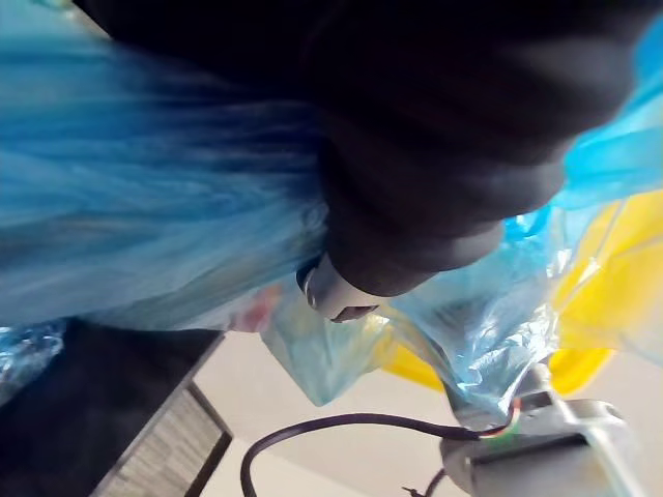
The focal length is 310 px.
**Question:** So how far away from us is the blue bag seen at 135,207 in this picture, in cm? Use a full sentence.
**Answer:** Looking through the camera, the blue bag seen at 135,207 is about 12 cm away.

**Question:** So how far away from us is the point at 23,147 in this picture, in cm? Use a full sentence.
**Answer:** Looking through the camera, the point at 23,147 is about 10 cm away.

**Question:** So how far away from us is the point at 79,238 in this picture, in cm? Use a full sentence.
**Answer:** Looking through the camera, the point at 79,238 is about 12 cm away.

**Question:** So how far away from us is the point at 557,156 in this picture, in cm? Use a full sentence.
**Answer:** Looking through the camera, the point at 557,156 is about 6 cm away.

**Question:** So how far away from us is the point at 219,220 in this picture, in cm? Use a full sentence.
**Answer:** Looking through the camera, the point at 219,220 is about 12 cm away.

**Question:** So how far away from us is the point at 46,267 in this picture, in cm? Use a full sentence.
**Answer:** Looking through the camera, the point at 46,267 is about 12 cm away.

